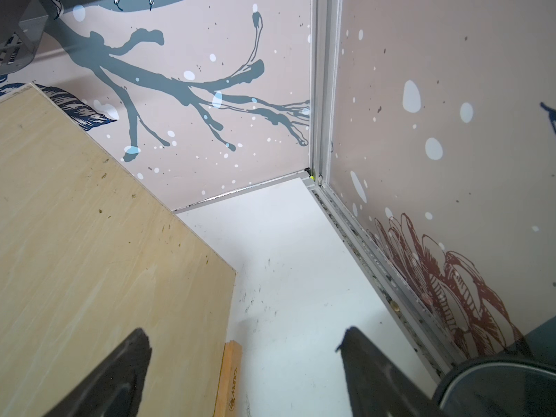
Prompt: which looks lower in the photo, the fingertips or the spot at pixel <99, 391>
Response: the spot at pixel <99, 391>

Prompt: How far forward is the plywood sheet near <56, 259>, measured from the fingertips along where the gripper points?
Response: 2.9 inches

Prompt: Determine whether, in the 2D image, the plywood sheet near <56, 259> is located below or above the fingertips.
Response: above

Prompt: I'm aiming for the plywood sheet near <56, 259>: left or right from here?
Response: left

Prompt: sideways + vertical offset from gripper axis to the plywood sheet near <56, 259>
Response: left 5.5 inches / down 0.8 inches

